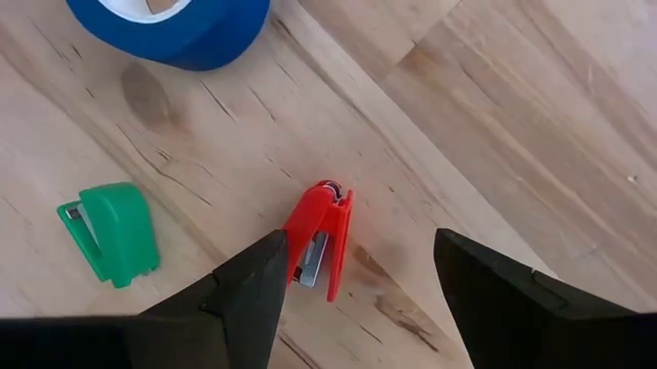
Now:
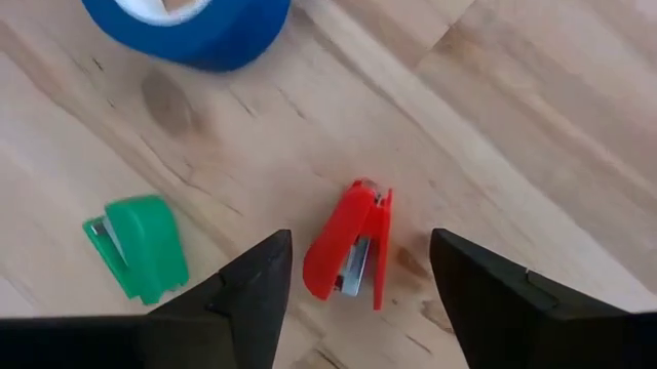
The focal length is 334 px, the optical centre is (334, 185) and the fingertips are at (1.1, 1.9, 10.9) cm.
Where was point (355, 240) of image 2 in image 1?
[313, 235]
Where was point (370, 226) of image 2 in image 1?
[327, 223]
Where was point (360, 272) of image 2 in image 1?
[317, 265]
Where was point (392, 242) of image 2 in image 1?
[350, 239]
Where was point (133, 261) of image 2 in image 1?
[107, 247]
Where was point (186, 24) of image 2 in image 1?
[166, 22]
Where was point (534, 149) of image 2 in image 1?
[484, 163]
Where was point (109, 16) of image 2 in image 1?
[91, 14]
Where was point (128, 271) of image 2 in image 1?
[101, 255]
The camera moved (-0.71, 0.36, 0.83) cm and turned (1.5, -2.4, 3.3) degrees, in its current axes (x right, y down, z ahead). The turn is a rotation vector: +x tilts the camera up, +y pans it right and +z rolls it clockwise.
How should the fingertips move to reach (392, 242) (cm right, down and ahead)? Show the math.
In image 1: (350, 239)
Lens distortion: small
With the camera's turn undone = (350, 239) rotated by (-1.5, 2.4, -3.3) degrees = (368, 247)
Shift in x = 368 − 392 = -24 px
Pixels from centre = 368 − 334 = 34 px
Depth = (focal length × move right − pixels from centre × move ahead) ÷ shift = (334 × (-0.71) − 34 × 0.83) ÷ (-24) = (-237.14 − 28.22) ÷ (-24) = -265.36 ÷ (-24) = 11.1 cm
Right of the camera = (x − centre x) × depth ÷ focal length = (392 − 334) × 11.1 ÷ 334 = 1.9 cm
Down from the camera = (y − centre y) × depth ÷ focal length = (242 − 185) × 11.1 ÷ 334 = 1.9 cm
Offset = (right, down, depth) − fingertips = (1.9, 1.9, 11.1) − (1.1, 1.9, 10.9) = (0.8, 0.0, 0.2) cm
Between the fingers? yes
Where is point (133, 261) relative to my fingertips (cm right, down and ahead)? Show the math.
In image 1: (107, 247)
Lens distortion: small
With the camera's turn undone = (107, 247) rotated by (-1.5, 2.4, -3.3) degrees = (130, 267)
Shift in y = 267 − 261 = 6 px, too small to triangulate
Estimated depth ≈ 11.7 cm
Right of the camera = (x − centre x) × depth ÷ focal length = (133 − 334) × 11.7 ÷ 334 = -7.0 cm
Down from the camera = (y − centre y) × depth ÷ focal length = (261 − 185) × 11.7 ÷ 334 = 2.7 cm
Offset = (right, down, depth) − fingertips = (-7.0, 2.7, 11.7) − (1.1, 1.9, 10.9) = (-8.1, 0.8, 0.8) cm
Between the fingers? no
